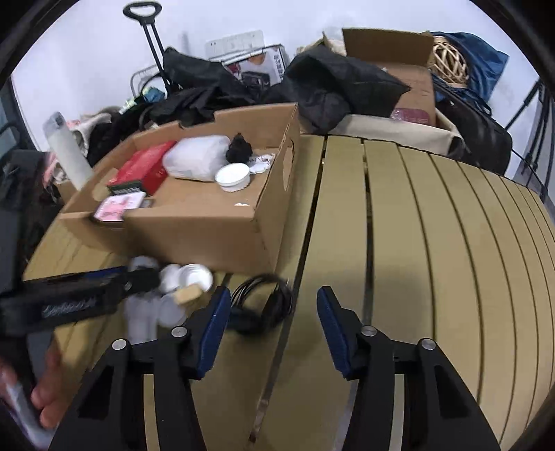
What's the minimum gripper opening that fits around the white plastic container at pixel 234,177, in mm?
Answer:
41 millimetres
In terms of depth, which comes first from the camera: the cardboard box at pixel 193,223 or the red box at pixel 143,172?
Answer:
the cardboard box
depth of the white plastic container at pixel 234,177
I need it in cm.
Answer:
23.3 centimetres
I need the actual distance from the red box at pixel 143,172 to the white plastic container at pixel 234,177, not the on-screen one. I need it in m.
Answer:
0.144 metres
